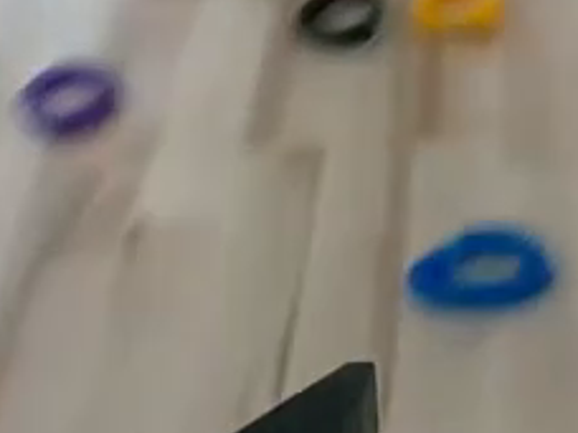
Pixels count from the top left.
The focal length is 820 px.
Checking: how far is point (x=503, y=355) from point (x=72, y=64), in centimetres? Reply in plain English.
The distance from point (x=503, y=355) to point (x=72, y=64) is 29.9 centimetres.
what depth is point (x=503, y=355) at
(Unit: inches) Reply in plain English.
Point (x=503, y=355) lies at roughly 12.4 inches from the camera.
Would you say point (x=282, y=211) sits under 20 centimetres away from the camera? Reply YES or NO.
NO.
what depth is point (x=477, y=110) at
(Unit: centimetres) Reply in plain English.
Seen from the camera, point (x=477, y=110) lies at a depth of 40.5 centimetres.
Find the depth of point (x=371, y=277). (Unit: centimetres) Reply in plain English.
Point (x=371, y=277) has a depth from the camera of 35.7 centimetres.
